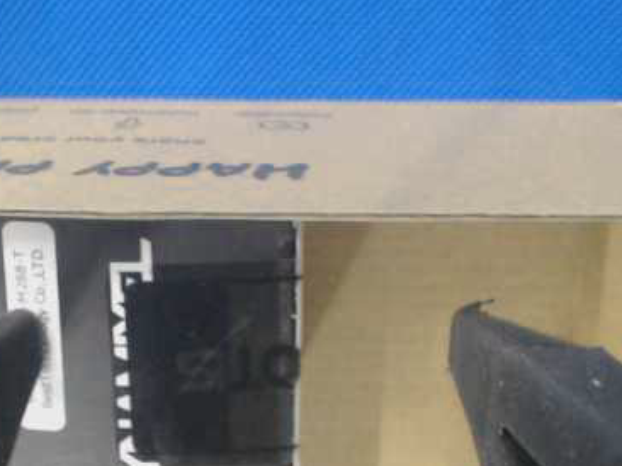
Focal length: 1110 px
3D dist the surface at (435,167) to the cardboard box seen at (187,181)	1.5 inches
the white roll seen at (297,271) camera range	white roll not found
